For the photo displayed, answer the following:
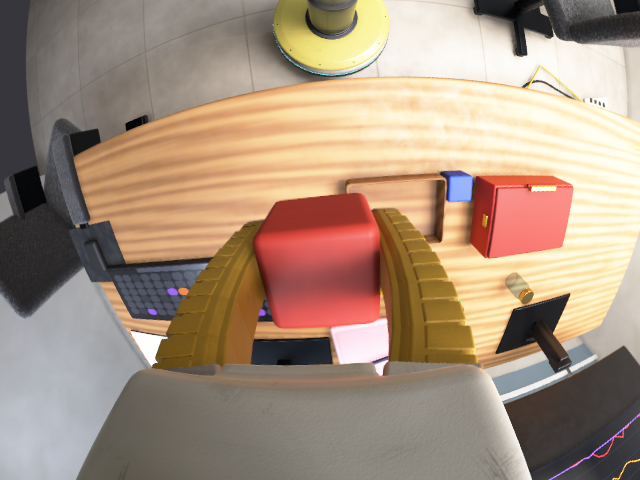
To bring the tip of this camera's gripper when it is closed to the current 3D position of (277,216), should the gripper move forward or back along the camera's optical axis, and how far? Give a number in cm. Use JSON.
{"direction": "back", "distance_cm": 3.0}

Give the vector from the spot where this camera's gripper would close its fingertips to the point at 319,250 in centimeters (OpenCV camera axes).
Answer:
(-0.2, 0.7, -4.9)

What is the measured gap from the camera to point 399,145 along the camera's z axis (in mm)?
538

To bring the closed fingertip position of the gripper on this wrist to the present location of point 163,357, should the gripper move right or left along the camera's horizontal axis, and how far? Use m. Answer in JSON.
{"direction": "left", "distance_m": 0.049}

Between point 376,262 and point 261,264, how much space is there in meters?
0.054

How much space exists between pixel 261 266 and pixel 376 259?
0.178 feet

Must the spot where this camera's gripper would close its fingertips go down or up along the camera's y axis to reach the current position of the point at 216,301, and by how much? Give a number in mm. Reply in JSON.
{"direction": "down", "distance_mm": 25}

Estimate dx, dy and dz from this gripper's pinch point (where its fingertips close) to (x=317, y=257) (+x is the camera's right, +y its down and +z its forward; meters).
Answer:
(-0.002, 0.010, -0.048)

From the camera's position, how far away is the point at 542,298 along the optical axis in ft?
2.362

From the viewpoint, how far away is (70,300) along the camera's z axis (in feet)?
4.607

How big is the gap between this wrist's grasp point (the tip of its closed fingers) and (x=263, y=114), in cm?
45.5

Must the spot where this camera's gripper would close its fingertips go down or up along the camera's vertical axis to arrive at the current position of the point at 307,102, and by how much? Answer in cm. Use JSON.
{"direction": "up", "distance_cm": 28.4}

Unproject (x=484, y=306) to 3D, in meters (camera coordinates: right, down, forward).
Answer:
(0.529, 0.214, 0.730)

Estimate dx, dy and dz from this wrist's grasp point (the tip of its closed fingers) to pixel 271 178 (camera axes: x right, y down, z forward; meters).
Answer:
(-0.110, -0.135, 0.412)

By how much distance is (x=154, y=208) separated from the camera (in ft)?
2.026

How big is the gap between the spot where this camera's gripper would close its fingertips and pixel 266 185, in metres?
0.453

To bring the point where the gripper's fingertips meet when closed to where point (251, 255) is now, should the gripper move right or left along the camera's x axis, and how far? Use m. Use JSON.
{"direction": "left", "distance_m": 0.035}

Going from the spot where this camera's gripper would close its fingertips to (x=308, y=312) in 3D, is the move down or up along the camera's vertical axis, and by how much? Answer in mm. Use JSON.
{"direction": "down", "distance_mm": 40}

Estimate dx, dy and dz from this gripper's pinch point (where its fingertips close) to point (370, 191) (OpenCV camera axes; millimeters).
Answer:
(111, -106, 413)

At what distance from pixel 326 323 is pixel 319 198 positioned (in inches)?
2.86
